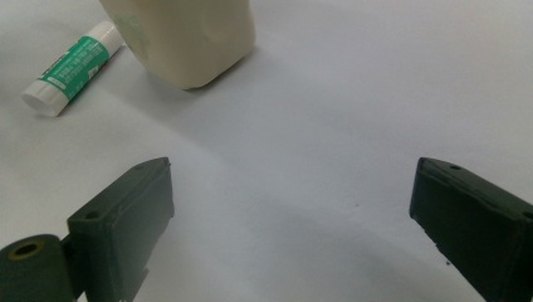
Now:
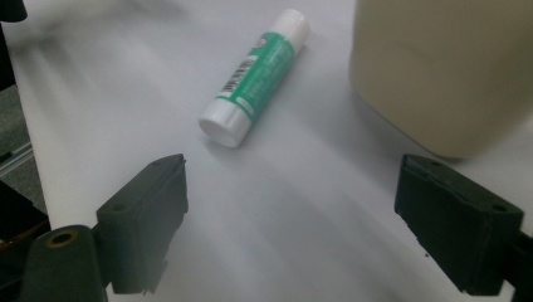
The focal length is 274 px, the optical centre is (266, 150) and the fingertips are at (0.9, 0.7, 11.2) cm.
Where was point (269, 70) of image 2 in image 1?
[79, 59]
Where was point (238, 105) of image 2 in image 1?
[49, 82]
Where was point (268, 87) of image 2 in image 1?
[79, 71]
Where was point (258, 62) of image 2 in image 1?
[69, 54]
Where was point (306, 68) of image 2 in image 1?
[122, 60]
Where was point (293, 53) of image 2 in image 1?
[105, 50]
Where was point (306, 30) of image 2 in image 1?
[117, 36]
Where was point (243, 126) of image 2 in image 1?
[55, 97]
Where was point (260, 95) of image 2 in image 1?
[72, 76]
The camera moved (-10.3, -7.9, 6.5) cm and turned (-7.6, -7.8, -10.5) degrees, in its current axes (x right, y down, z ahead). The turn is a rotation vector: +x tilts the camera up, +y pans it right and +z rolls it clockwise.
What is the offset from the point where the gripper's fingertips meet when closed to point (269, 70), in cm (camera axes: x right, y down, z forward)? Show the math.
In image 1: (79, 59)
Lens distortion: small
Without the rotation = (79, 59) rotated by (7.6, 7.8, 10.5) degrees = (142, -4)
Parallax in x = 142 - 269 = -127 px
Pixels from centre = 142 - 266 = -124 px
Depth = (focal length * move right - pixels from centre * move ahead) / parallax = (274 * (-10.3) - (-124) * 6.5) / (-127) = (-2822.2 - (-806)) / (-127) = -2016.2 / (-127) = 15.9 cm
Right of the camera = (x - centre x) * depth / focal length = (269 - 266) * 15.9 / 274 = 0.2 cm
Down from the camera = (y - centre y) * depth / focal length = (70 - 150) * 15.9 / 274 = -4.6 cm
From the fingertips = (right, down, depth) - fingertips = (0.2, -4.6, 15.9) - (0.9, 0.7, 11.2) = (-0.7, -5.3, 4.7) cm
Is that point where the fingertips would close? no
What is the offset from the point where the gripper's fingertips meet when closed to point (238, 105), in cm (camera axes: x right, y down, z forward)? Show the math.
In image 1: (49, 82)
Lens distortion: small
Without the rotation = (49, 82) rotated by (7.6, 7.8, 10.5) degrees = (113, 16)
Parallax in x = 113 - 238 = -125 px
Pixels from centre = 113 - 266 = -153 px
Depth = (focal length * move right - pixels from centre * move ahead) / parallax = (274 * (-10.3) - (-153) * 6.5) / (-125) = (-2822.2 - (-994.5)) / (-125) = -1827.7 / (-125) = 14.6 cm
Right of the camera = (x - centre x) * depth / focal length = (238 - 266) * 14.6 / 274 = -1.5 cm
Down from the camera = (y - centre y) * depth / focal length = (105 - 150) * 14.6 / 274 = -2.4 cm
From the fingertips = (right, down, depth) - fingertips = (-1.5, -2.4, 14.6) - (0.9, 0.7, 11.2) = (-2.4, -3.1, 3.4) cm
Is that point where the fingertips would close? no
